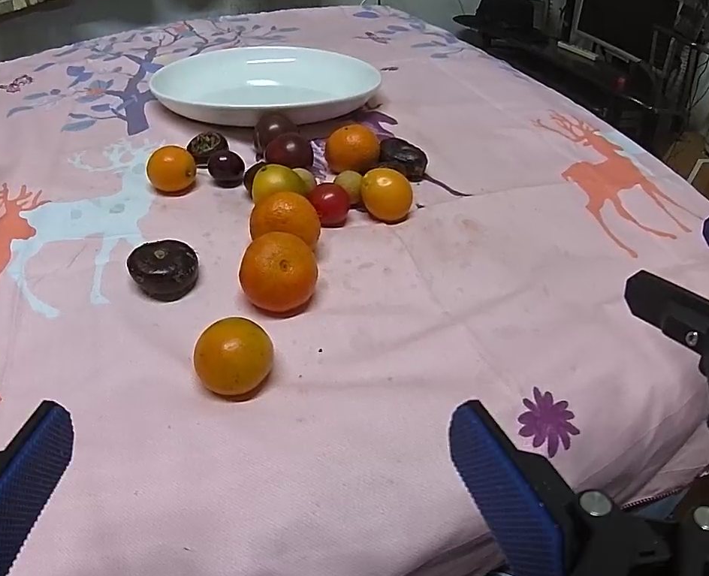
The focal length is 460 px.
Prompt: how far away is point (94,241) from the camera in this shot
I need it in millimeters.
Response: 285 millimeters.

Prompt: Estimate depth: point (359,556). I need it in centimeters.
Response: 15.8 centimeters.

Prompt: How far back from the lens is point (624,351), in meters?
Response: 0.240 meters.

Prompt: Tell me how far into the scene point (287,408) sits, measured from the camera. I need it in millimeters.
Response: 205 millimeters.

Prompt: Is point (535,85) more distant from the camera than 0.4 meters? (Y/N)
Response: Y.

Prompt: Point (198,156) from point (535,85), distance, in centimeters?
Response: 50.9 centimeters.

